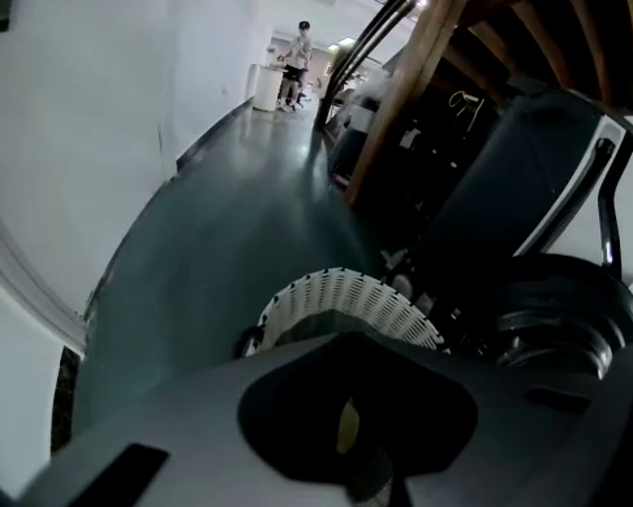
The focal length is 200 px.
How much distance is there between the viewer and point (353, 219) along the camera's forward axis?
1.240 meters

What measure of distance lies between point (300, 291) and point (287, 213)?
79.7 centimetres

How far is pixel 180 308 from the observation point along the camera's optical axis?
2.019 feet

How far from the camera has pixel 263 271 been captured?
808mm

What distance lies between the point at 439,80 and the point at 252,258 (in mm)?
1715

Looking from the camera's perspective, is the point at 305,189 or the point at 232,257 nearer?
the point at 232,257

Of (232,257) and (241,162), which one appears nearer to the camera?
(232,257)

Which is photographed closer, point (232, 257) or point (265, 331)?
point (265, 331)

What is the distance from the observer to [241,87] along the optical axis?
7.271ft

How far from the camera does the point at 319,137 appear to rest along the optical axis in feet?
7.821

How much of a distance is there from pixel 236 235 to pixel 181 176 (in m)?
0.641

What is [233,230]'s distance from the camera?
3.011 ft

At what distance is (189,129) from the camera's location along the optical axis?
3.707 ft

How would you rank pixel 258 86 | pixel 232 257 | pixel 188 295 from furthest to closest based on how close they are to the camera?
pixel 258 86, pixel 232 257, pixel 188 295

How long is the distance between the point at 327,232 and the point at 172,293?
2.527ft

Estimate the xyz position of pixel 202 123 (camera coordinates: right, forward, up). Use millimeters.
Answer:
(-956, 1322, 1024)

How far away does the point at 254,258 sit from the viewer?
0.840 metres

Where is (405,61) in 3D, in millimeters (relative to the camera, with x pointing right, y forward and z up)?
(428, 684, 995)

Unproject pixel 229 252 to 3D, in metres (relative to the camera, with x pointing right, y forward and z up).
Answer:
(-0.372, 0.829, 0.003)

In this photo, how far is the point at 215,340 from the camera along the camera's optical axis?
0.583m

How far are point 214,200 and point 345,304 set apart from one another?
939mm

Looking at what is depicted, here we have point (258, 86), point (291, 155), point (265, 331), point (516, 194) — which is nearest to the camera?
point (265, 331)

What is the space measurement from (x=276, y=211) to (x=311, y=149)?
4.145 ft
